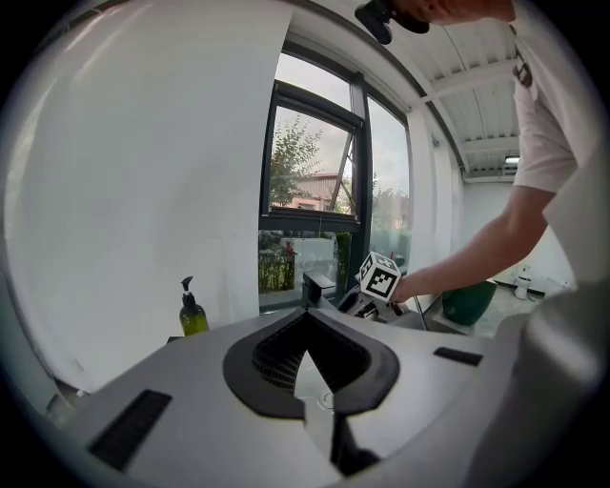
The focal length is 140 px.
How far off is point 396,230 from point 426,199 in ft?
1.548

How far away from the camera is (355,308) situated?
0.305m

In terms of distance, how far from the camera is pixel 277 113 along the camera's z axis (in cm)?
71.4

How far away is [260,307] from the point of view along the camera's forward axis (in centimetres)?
89.5

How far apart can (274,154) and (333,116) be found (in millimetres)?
531

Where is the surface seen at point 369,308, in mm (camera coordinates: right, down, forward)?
(143, 151, 290)

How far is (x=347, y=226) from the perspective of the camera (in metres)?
0.940

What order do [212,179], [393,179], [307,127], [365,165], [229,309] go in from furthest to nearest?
[393,179], [365,165], [307,127], [229,309], [212,179]

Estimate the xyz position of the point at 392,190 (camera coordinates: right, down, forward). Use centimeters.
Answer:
(93.0, -54.8, 136.2)

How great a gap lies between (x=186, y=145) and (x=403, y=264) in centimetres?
222.5

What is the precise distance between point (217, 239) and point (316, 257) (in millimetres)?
762

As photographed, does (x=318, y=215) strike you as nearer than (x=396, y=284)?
No

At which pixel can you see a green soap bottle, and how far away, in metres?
(192, 312), 0.240 metres

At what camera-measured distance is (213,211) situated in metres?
0.368

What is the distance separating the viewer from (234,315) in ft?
1.400

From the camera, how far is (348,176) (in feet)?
3.290

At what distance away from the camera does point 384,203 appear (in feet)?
4.343
